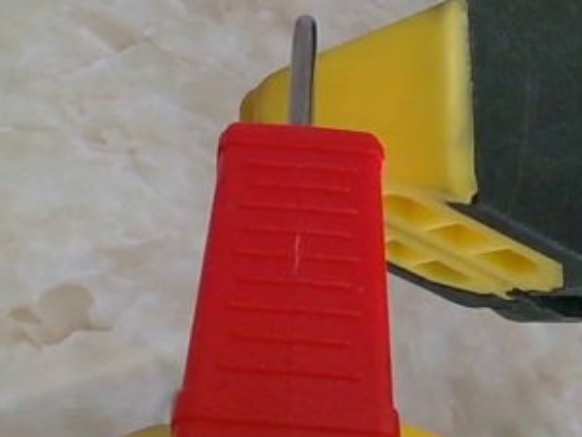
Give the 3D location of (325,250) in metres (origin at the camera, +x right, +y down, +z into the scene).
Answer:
(0.004, 0.004, 0.086)

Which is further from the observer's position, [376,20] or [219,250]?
[376,20]

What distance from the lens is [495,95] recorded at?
125 mm

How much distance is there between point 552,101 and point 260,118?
0.164 ft

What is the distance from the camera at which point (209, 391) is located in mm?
73

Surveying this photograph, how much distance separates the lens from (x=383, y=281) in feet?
0.276

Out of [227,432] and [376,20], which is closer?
[227,432]

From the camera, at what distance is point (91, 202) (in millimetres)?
383

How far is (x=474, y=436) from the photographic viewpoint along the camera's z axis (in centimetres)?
44.6

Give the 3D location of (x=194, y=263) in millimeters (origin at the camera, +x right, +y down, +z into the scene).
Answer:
(-51, 23, 399)

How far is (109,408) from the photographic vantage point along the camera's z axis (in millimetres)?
329

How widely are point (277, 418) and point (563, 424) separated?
47.3 centimetres

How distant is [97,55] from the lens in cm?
44.3

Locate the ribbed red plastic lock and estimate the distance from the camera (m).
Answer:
[291,300], 0.081 m

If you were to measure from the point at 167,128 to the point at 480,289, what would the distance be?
30.8cm

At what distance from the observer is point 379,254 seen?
0.283 feet

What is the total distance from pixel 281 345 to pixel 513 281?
84 mm

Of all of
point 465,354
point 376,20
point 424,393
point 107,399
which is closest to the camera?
point 107,399
